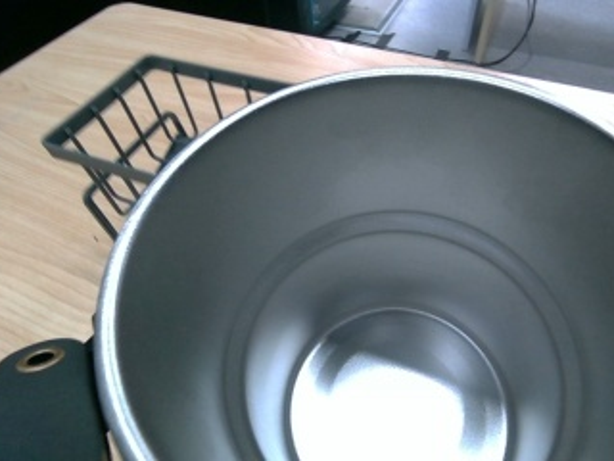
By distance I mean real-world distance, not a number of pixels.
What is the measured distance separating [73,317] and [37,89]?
0.987 feet

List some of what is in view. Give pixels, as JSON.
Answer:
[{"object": "steel cup", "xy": [421, 289]}]

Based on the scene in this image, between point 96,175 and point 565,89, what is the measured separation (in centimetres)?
39.7

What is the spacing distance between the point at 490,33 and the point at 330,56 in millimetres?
1403

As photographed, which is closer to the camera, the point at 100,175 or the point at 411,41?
the point at 100,175

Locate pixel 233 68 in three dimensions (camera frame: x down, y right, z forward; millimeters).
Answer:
(-172, -77, 449)

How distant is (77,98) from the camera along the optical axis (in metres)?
0.442

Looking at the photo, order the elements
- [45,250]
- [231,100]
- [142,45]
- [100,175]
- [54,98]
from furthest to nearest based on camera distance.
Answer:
1. [142,45]
2. [54,98]
3. [231,100]
4. [45,250]
5. [100,175]

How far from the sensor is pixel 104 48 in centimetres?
50.1

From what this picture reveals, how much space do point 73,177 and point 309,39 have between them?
0.280 meters

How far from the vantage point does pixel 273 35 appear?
48.3 cm

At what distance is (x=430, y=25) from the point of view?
174.1 cm

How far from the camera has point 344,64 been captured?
1.415ft

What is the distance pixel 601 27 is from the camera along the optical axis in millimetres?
1577

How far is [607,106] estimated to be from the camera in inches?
13.74

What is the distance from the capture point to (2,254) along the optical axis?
0.324m

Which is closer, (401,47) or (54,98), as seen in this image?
(54,98)

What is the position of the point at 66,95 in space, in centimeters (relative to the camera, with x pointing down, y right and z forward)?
(-13.9, -24.4, 44.9)
